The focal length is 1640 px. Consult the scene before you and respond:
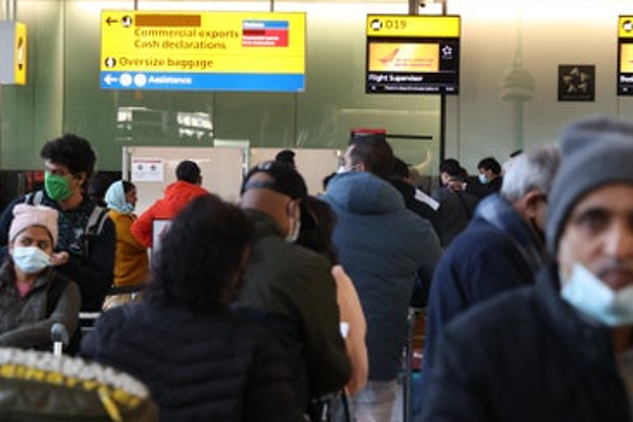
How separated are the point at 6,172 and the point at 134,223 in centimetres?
881

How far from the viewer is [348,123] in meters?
20.1

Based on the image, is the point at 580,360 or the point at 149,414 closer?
the point at 580,360

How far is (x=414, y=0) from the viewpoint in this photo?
19.2m

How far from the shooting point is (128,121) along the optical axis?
2025cm

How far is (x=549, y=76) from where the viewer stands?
797 inches

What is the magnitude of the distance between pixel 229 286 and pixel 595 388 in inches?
73.1

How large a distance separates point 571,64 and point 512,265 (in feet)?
51.6

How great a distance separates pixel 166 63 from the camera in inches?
755

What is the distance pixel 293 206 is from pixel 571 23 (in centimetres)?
1429

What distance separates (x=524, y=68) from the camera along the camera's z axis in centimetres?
2026

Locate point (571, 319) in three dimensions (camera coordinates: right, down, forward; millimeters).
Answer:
(429, 182, 2756)

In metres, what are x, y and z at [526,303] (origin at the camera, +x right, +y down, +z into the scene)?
(0.36, 0.16, 2.83)

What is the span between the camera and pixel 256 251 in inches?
215

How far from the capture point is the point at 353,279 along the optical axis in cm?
837

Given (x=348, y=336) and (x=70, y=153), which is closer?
(x=348, y=336)

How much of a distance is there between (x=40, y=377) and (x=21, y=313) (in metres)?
3.53

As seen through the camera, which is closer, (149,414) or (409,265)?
(149,414)

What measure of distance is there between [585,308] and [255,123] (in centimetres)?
1757

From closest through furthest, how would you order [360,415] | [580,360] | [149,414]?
[580,360], [149,414], [360,415]

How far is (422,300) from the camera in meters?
10.5

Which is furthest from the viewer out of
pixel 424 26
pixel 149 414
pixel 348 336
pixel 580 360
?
pixel 424 26

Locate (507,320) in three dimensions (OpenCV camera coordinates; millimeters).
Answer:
(325, 187, 2791)
